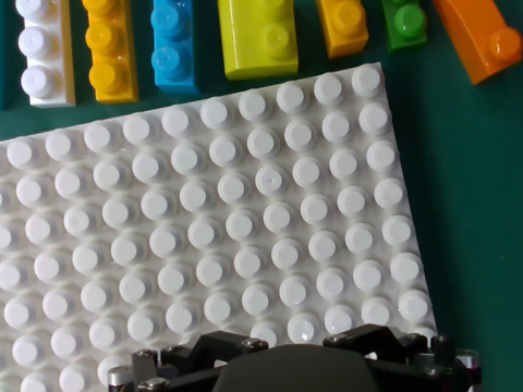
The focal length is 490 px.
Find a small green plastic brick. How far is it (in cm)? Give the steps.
Pixel: (406, 23)
Edges: (386, 26), (426, 19)
Span in pixels = √((426 − 386)² + (26 − 19)²) = 41 px
True span ≈ 3.3 cm
Distance = focal length × true span / span in pixels = 490 × 3.3 / 41 = 39.4 cm
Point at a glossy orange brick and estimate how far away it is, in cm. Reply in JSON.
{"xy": [488, 44], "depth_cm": 40.3}
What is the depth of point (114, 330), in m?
0.412
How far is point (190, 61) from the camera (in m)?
0.407
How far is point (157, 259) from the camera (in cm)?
41.5
